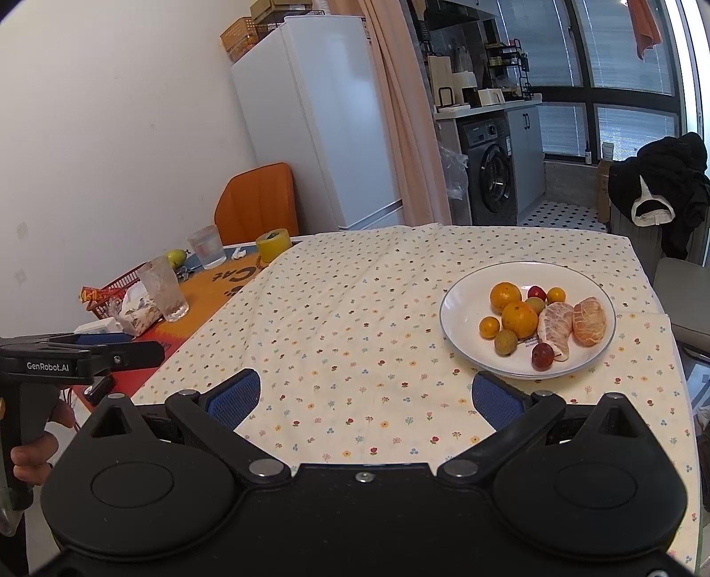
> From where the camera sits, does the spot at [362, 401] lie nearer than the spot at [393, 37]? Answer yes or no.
Yes
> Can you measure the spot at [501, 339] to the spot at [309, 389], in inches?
8.7 inches
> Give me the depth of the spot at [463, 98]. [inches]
72.2 inches
